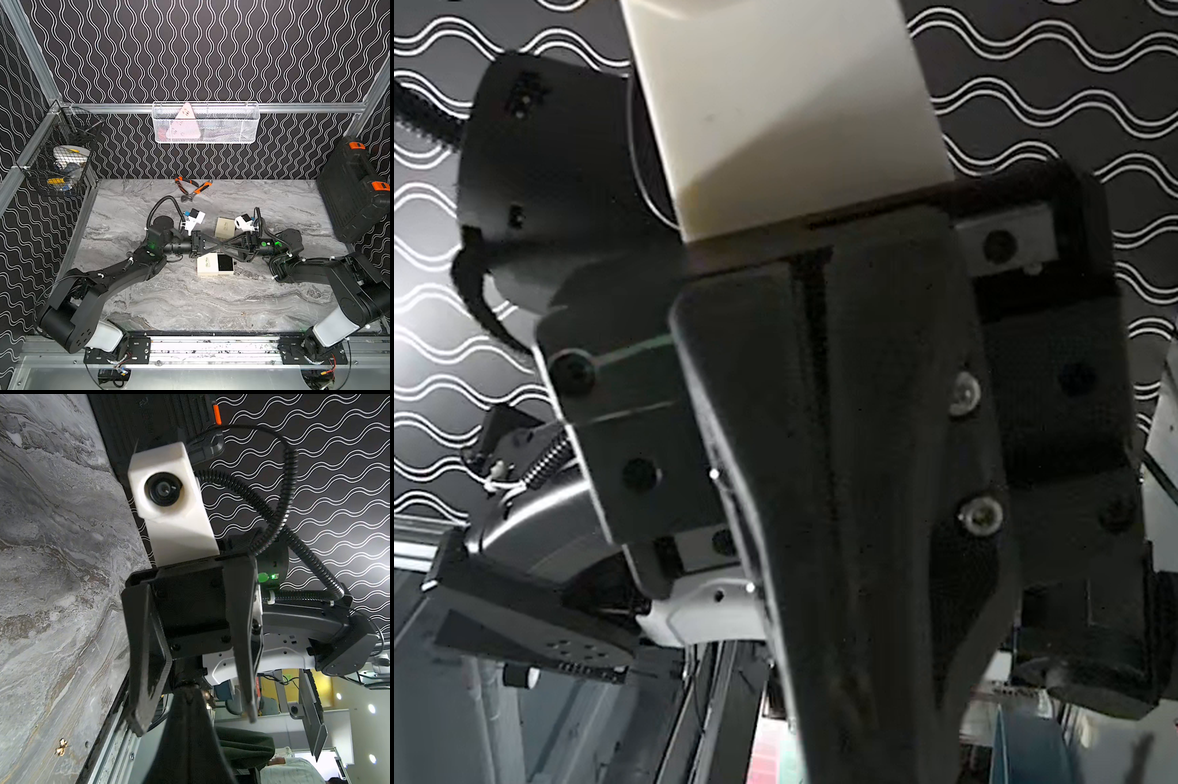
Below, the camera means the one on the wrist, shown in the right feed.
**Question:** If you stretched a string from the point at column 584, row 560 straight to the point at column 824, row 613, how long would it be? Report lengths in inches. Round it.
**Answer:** The distance is about 14 inches.

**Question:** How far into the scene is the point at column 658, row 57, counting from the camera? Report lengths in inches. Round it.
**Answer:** It's roughly 6 inches from the lens.

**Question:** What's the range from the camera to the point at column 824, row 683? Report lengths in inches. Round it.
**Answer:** Roughly 4 inches.

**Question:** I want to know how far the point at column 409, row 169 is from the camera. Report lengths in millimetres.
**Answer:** Around 752 millimetres.

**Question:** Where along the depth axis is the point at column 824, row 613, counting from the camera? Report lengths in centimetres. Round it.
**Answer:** The point at column 824, row 613 sits about 10 centimetres away.

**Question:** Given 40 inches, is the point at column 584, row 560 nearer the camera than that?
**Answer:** Yes

